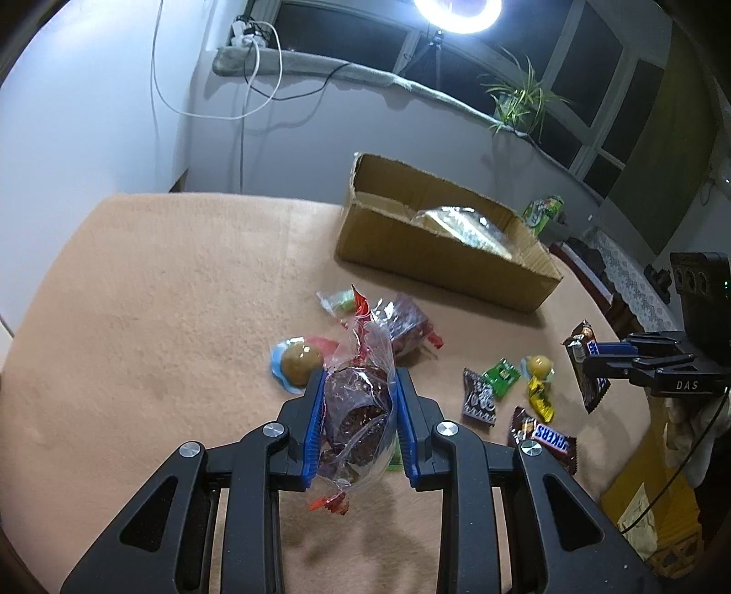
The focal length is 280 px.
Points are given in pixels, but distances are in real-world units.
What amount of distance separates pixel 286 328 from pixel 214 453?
5.23 inches

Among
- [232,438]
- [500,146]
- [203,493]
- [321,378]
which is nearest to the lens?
[203,493]

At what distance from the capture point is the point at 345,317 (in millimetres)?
217

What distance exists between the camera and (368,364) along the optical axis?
0.349ft

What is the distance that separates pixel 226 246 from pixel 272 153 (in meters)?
0.512

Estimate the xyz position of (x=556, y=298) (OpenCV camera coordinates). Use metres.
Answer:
(0.313, -0.008, 0.371)

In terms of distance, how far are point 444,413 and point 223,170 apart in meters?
0.732

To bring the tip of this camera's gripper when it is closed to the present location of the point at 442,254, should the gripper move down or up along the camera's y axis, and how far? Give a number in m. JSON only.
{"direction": "up", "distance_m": 0.079}

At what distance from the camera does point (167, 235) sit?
21.8 centimetres

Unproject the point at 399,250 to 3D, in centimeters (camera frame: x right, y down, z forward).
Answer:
(3.5, -4.7, 24.6)

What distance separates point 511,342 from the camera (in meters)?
0.261

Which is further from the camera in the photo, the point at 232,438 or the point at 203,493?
the point at 232,438

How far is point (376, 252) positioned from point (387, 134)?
547 mm

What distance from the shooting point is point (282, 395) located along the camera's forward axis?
15.9cm

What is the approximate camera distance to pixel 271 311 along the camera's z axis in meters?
0.200

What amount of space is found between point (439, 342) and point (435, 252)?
0.081 metres

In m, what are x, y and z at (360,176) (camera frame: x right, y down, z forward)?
(0.000, -0.173, 0.354)

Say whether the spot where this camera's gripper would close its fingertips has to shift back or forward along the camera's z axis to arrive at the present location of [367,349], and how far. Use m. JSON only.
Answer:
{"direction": "back", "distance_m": 0.019}

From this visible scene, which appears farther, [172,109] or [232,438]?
[172,109]

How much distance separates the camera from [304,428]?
0.078 meters

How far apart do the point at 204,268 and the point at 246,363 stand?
9.6 cm

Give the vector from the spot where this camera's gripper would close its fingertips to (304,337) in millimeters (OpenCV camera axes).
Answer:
(-39, -11, 64)

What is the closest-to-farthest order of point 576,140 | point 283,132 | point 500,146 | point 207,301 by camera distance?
1. point 207,301
2. point 283,132
3. point 500,146
4. point 576,140

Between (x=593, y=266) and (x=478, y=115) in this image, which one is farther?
(x=593, y=266)

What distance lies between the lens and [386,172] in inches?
13.77

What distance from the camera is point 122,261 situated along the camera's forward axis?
181 mm

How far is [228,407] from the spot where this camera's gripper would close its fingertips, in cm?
8.2
